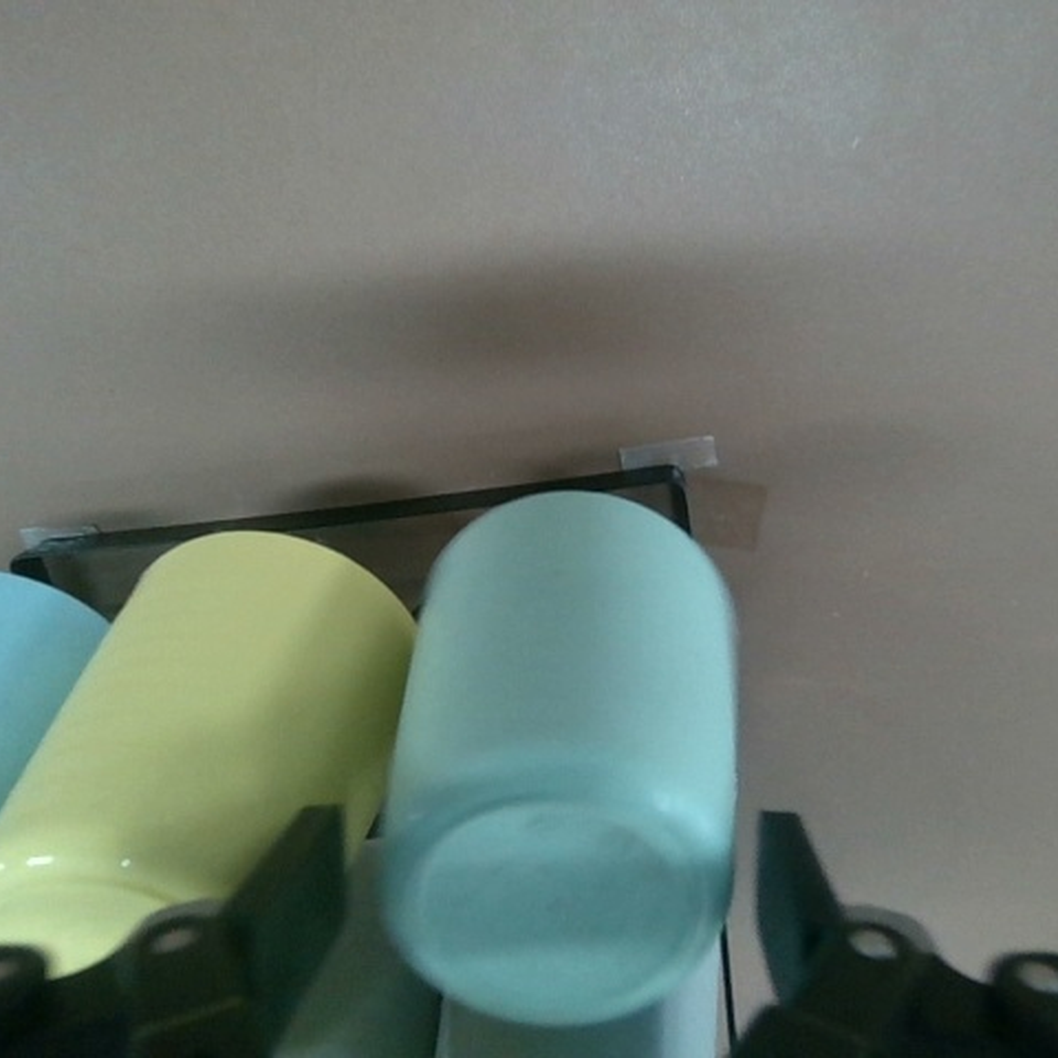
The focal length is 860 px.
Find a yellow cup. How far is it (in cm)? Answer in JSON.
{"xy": [190, 730], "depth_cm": 14.9}
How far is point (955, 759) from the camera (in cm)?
31.5
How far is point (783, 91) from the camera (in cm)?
23.3
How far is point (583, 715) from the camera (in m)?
0.13
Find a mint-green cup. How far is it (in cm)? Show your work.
Pixel: (565, 708)
Opposite edges: (391, 775), (737, 775)
Span in pixels = 737 - 391 = 346 px
Physical span ≈ 5.7 cm
Distance = focal length · physical span / span in pixels = 860 · 5.7 / 346 = 14.2 cm
